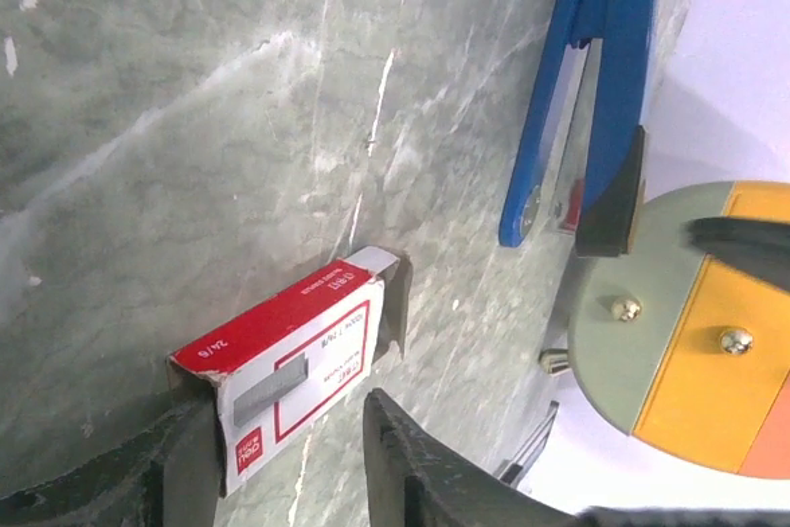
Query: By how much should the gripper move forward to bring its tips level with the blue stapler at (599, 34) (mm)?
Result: 192
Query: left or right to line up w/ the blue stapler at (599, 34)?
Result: right
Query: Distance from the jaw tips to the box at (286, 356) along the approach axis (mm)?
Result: 6
